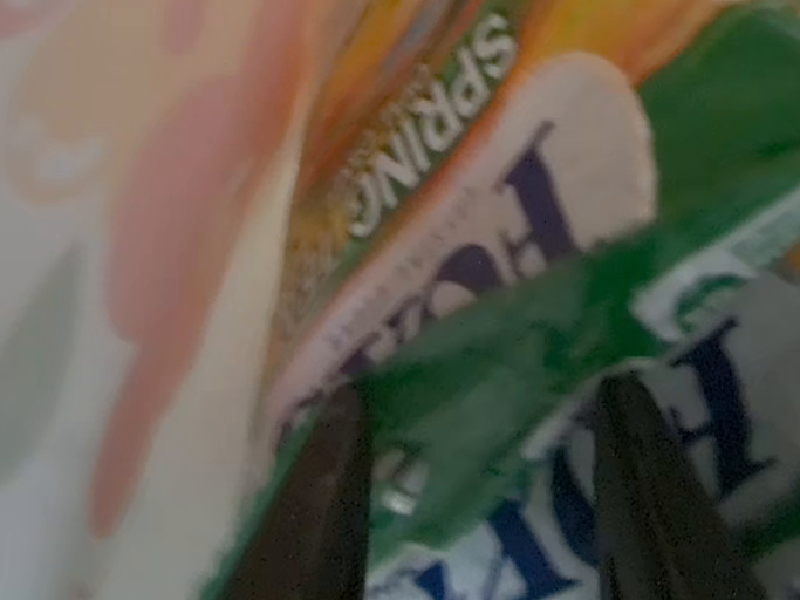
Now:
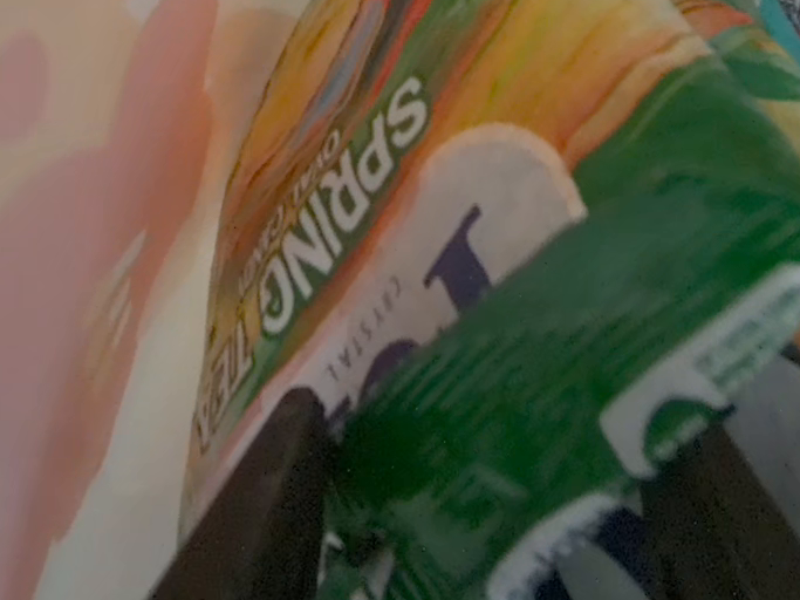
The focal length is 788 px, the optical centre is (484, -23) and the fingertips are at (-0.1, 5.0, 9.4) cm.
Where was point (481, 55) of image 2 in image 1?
out of view
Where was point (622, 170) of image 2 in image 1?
[681, 88]
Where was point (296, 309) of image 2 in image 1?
[382, 216]
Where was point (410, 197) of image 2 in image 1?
[497, 117]
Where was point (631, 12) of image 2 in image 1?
out of view
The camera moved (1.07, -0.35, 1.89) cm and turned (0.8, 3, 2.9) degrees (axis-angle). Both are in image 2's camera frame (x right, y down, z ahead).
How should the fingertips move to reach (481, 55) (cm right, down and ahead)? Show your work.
In image 1: out of view, so can't triangulate
Depth ≈ 10.2 cm
Right of the camera = (x - centre x) · depth / focal length = (481 - 484) · 10.2 / 788 = 0.0 cm
Down from the camera = (y - centre y) · depth / focal length = (55 - (-23)) · 10.2 / 788 = 1.0 cm
From the fingertips = (right, down, depth) - fingertips = (0.0, 1.0, 10.2) - (-0.1, 5.0, 9.4) = (0.1, -4.0, 0.8) cm
Between the fingers? no
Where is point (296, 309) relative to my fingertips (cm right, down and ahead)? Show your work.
In image 1: (382, 216)
Lens distortion: small
With the camera's turn undone = (382, 216) rotated by (-0.8, -3, -2.9) degrees = (352, 236)
Disparity in y = 236 - 309 = -73 px
Pixels from centre = 236 - (-23) = 259 px
Depth = (focal length · move down - pixels from centre · move ahead) / disparity = (788 · (-0.35) - 259 · 1.89) / (-73) = (-275.8 - 489.51) / (-73) = -765.31 / (-73) = 10.5 cm
Right of the camera ≈ -2.5 cm
Down from the camera ≈ 4.1 cm
From the fingertips = (right, down, depth) - fingertips = (-2.5, 4.1, 10.5) - (-0.1, 5.0, 9.4) = (-2.4, -0.9, 1.1) cm
Between the fingers? maybe
